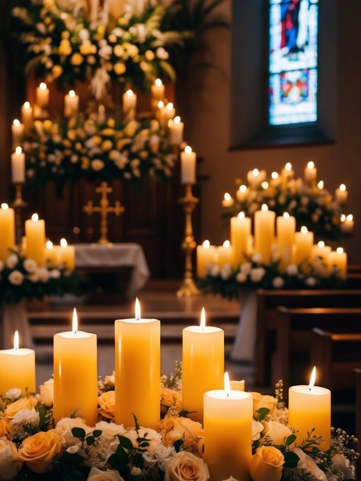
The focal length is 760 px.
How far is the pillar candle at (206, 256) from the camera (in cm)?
596.9
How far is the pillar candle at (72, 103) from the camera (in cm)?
763.7
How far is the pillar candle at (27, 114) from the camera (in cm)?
747.7
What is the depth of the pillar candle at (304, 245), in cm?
564.5
